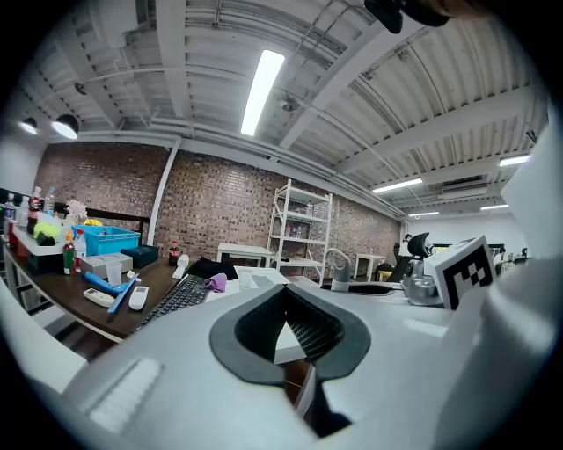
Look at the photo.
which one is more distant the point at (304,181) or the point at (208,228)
point at (304,181)
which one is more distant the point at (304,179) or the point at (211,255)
point at (304,179)
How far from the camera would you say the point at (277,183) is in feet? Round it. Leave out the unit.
9
